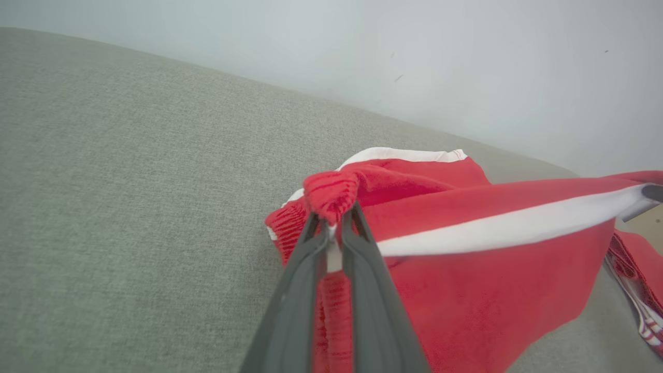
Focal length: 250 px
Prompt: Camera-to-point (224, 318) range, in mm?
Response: about 143 mm

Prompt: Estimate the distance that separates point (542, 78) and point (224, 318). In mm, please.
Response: about 698 mm

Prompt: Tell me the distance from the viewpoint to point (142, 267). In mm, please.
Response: about 143 mm

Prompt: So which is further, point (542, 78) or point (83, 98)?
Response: point (542, 78)

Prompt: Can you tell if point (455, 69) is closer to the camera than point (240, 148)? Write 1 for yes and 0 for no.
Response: 0

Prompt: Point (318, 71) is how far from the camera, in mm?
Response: about 472 mm

